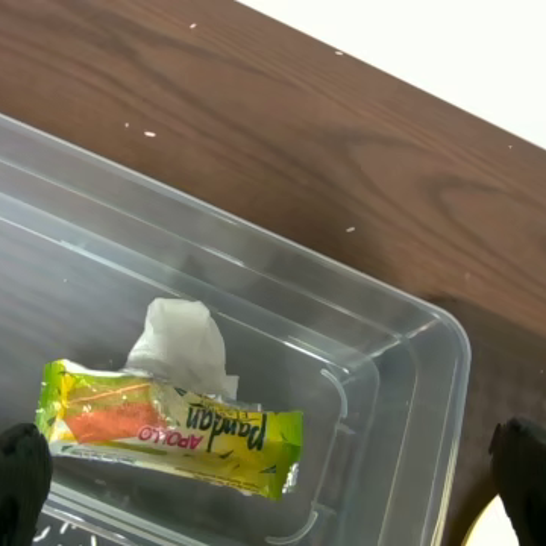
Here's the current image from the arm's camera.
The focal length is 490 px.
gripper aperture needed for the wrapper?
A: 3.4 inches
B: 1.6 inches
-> B
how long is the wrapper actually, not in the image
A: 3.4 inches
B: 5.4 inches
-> B
